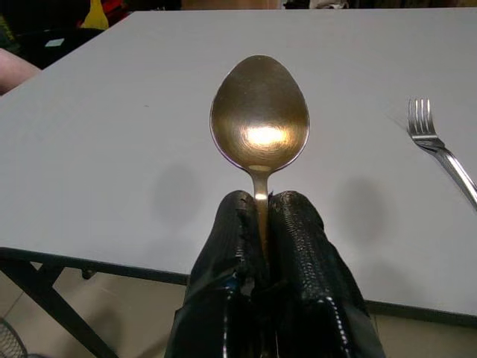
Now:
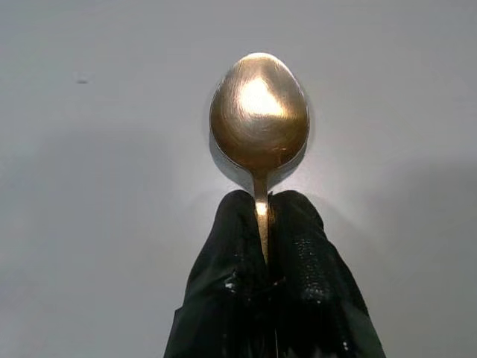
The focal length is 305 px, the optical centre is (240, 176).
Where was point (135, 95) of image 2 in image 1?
[189, 116]
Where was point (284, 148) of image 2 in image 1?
moved
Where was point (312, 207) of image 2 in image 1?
on the gripper
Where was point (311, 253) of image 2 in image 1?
on the gripper
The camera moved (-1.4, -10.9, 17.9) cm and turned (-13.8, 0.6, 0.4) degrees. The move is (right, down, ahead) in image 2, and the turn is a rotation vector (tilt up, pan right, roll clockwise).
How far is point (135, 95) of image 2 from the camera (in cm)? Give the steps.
Same point in image 1: (189, 116)
Lens distortion: small
With the camera's turn undone = (189, 116) rotated by (13.8, -0.6, -0.4) degrees = (181, 34)
Parallax in y = 34 - 95 = -61 px
Pixels from centre = 34 - 176 = -142 px
Depth = (focal length * move down - pixels from centre * move ahead) / parallax = (305 * (-10.9) - (-142) * 17.9) / (-61) = (-3324.5 - (-2541.8)) / (-61) = -782.7 / (-61) = 12.8 cm
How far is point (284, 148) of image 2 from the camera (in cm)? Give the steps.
Same point in image 1: it moved, so can't triangulate
Depth: about 11.1 cm
